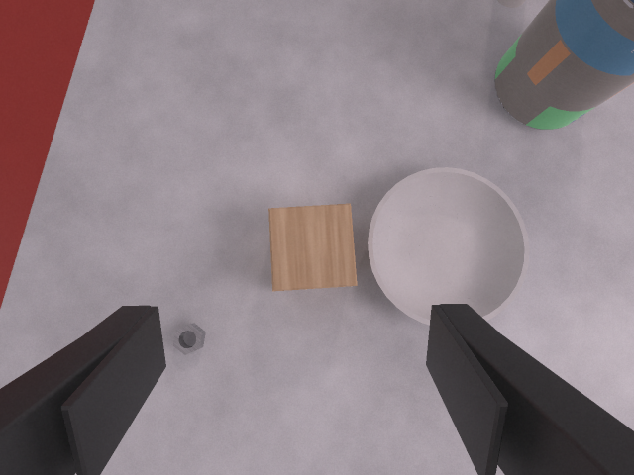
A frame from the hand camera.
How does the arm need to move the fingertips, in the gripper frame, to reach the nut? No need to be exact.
left 8 cm, down 7 cm, forward 10 cm

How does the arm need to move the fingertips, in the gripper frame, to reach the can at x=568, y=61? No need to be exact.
right 14 cm, up 9 cm, forward 11 cm

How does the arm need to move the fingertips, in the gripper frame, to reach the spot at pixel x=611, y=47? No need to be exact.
right 15 cm, up 10 cm, forward 9 cm

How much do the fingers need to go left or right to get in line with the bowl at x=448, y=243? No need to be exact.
right 9 cm

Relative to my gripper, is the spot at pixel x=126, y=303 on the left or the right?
left

